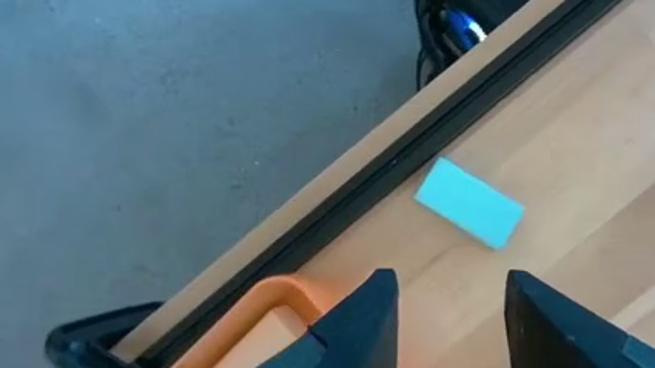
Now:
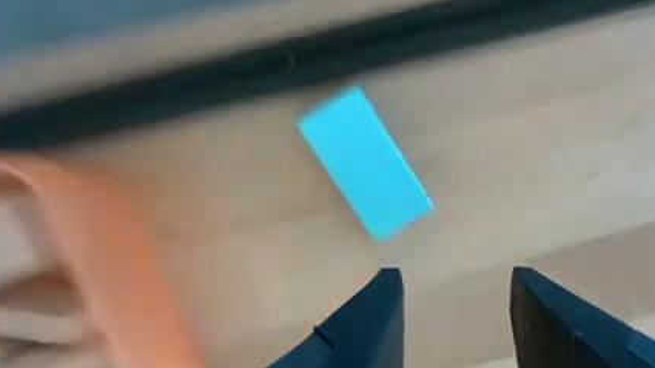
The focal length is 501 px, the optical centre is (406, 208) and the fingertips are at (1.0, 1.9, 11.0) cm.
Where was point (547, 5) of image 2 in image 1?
[536, 50]
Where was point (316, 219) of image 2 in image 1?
[454, 252]
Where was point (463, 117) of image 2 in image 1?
[517, 143]
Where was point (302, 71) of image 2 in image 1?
[402, 164]
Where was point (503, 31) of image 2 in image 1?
[516, 80]
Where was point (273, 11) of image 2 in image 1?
[371, 139]
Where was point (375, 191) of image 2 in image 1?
[482, 216]
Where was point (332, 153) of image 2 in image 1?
[444, 206]
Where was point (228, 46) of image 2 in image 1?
[357, 171]
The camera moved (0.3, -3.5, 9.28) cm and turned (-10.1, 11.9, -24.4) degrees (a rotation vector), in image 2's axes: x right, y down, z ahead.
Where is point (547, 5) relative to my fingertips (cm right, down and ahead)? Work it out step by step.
In image 1: (536, 50)
Lens distortion: small
Without the rotation = (536, 50) rotated by (10.1, -11.9, 24.4) degrees = (509, 8)
Shift in x = 509 − 547 = -38 px
Pixels from centre = 509 − 406 = 103 px
Depth = (focal length × move right − pixels from centre × move ahead) / shift = (501 × 0.3 − 103 × 9.28) / (-38) = (150.3 − 955.84) / (-38) = -805.54 / (-38) = 21.2 cm
Right of the camera = (x − centre x) × depth / focal length = (547 − 406) × 21.2 / 501 = 6.0 cm
Down from the camera = (y − centre y) × depth / focal length = (5 − 208) × 21.2 / 501 = -8.6 cm
From the fingertips = (right, down, depth) − fingertips = (6.0, -8.6, 21.2) − (1.0, 1.9, 11.0) = (5.0, -10.5, 10.2) cm
Is that point where the fingertips would close? no
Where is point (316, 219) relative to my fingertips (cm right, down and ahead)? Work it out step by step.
In image 1: (454, 252)
Lens distortion: small
Without the rotation = (454, 252) rotated by (10.1, -11.9, 24.4) degrees = (349, 160)
Shift in y = 160 − 219 = -59 px
Pixels from centre = 160 − 208 = -48 px
Depth = (focal length × move down − pixels from centre × move ahead) / shift = (501 × (-3.5) − (-48) × 9.28) / (-59) = (-1753.5 − (-445.44)) / (-59) = -1308.06 / (-59) = 22.2 cm
Right of the camera = (x − centre x) × depth / focal length = (316 − 406) × 22.2 / 501 = -4.0 cm
Down from the camera = (y − centre y) × depth / focal length = (219 − 208) × 22.2 / 501 = 0.5 cm
From the fingertips = (right, down, depth) − fingertips = (-4.0, 0.5, 22.2) − (1.0, 1.9, 11.0) = (-5.0, -1.4, 11.2) cm
Is that point where the fingertips would close? no
